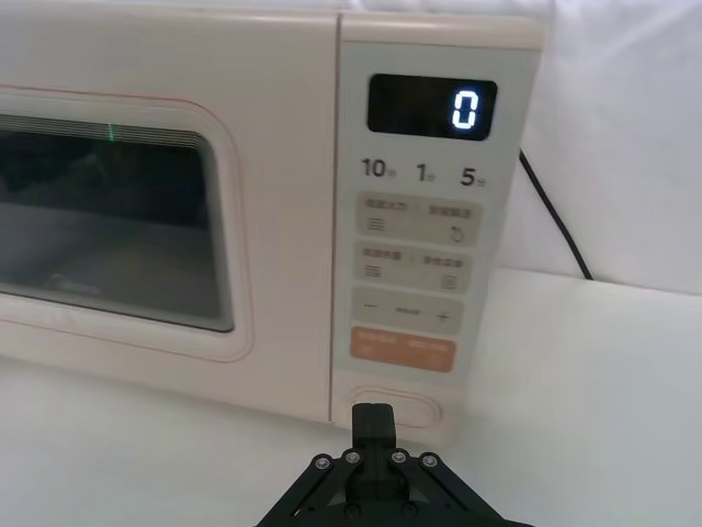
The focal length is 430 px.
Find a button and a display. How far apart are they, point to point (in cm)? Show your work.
Button: pixel (376, 306), depth ~ 23.2 cm
Display: pixel (430, 107), depth ~ 17.8 cm
Gap in the image plane ~ 9.0 cm
Depth gap = 23.2 - 17.8 = 5.4 cm
Total distance = sqrt(gap in the image plane**2 + depth gap**2) = sqrt(9.0**2 + 5.4**2) = 10.5 cm
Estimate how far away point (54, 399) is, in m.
0.314
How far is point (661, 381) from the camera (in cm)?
35.7
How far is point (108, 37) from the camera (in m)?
0.192
